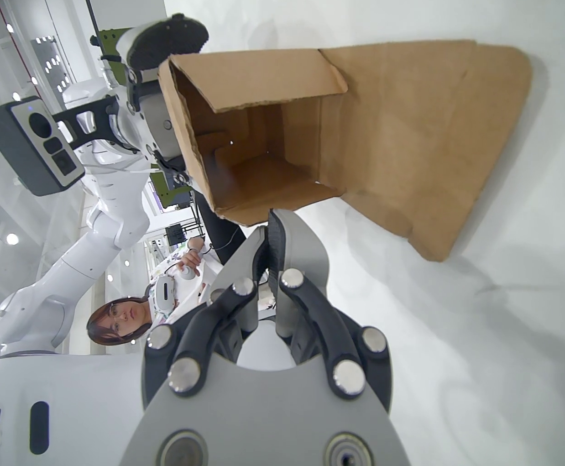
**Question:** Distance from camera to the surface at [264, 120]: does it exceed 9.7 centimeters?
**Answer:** yes

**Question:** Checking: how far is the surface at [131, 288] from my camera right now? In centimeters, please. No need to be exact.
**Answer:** 481 centimeters

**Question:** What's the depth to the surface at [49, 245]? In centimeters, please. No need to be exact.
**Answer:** 417 centimeters

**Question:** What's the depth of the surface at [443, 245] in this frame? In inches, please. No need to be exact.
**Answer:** 4 inches

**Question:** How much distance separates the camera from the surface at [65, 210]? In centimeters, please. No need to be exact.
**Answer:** 473 centimeters

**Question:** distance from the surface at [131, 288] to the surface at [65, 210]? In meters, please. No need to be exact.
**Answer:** 2.45 meters

